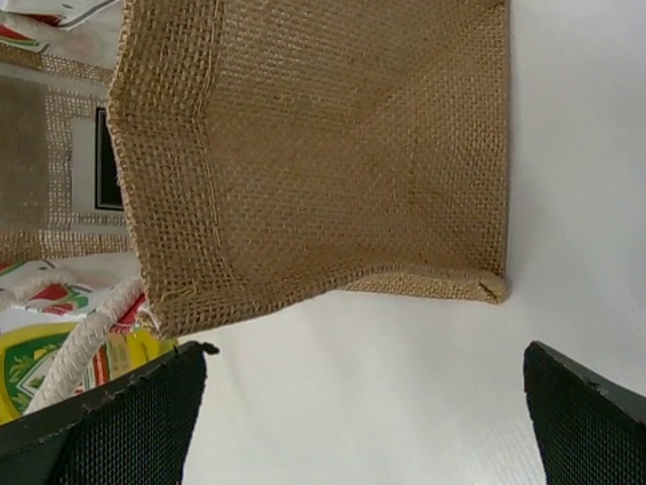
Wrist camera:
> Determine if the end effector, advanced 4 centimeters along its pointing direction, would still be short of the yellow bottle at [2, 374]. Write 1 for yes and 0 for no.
1
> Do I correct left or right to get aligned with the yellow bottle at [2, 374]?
Going by the photo, left.
